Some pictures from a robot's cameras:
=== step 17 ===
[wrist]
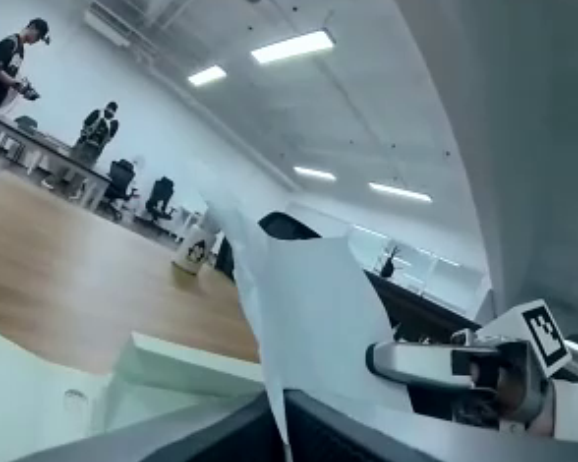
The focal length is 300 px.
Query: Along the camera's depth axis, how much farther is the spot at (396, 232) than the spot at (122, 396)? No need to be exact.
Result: 5.8m
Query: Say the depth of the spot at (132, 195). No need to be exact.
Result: 5.4m
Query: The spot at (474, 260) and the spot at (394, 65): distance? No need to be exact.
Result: 3.9m
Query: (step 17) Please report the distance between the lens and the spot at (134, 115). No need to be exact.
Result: 5.3m
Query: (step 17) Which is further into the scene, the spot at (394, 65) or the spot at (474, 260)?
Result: The spot at (474, 260)
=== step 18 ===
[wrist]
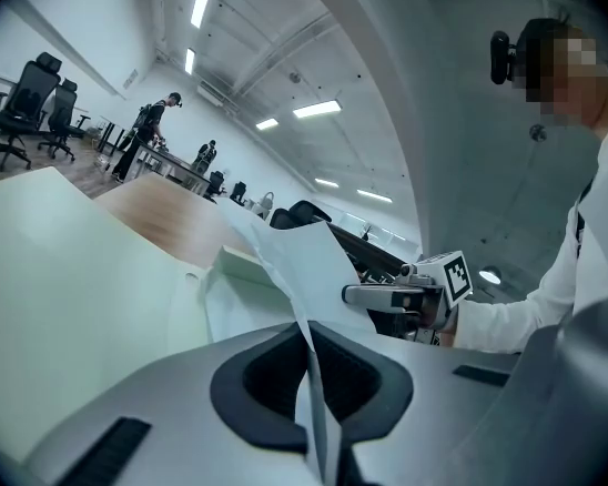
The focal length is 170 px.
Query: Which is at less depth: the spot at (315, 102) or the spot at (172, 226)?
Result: The spot at (172, 226)
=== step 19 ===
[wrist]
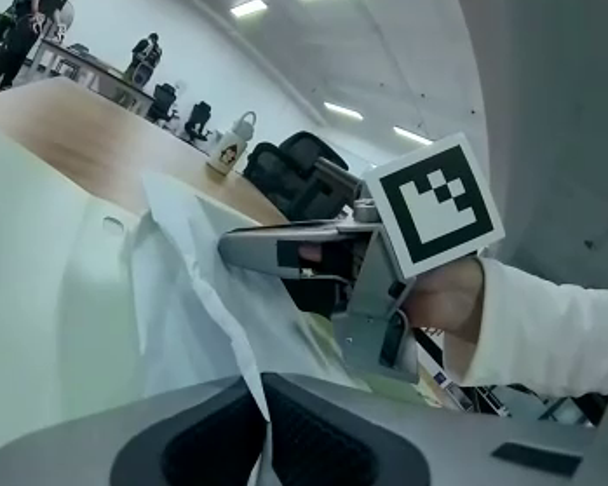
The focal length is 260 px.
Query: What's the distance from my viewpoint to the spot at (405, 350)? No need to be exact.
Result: 0.2m
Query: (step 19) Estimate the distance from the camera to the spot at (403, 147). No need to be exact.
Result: 5.6m
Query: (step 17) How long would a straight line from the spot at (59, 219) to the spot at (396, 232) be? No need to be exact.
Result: 6.0m
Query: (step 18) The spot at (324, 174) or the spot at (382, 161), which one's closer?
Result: The spot at (382, 161)
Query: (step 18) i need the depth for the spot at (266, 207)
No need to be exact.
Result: 0.8m
